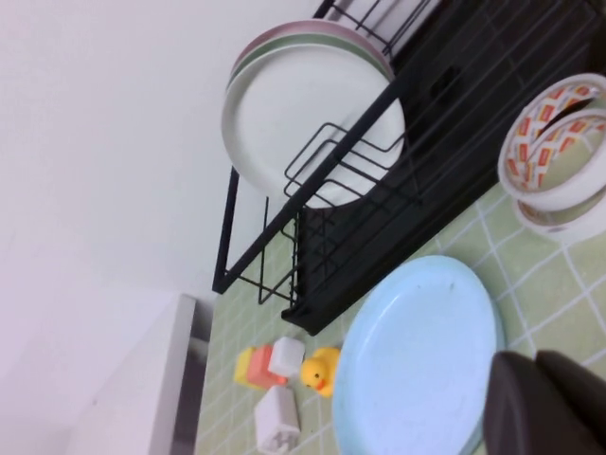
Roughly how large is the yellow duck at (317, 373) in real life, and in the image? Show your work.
Real span ≈ 4.2 cm
Endpoints: (315, 389), (322, 348)
Span in pixels = √((322 - 315)² + (389 - 348)²) = 42 px
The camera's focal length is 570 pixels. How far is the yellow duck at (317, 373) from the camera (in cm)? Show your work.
Depth = focal length · real span / span in pixels = 570 · 4.2 / 42 = 57.0 cm
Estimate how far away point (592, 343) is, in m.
0.356
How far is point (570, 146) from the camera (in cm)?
43.9
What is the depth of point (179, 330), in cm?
103.0
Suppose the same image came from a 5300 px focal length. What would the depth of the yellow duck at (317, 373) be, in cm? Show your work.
Depth = focal length · real span / span in pixels = 5300 · 4.2 / 42 = 530.0 cm
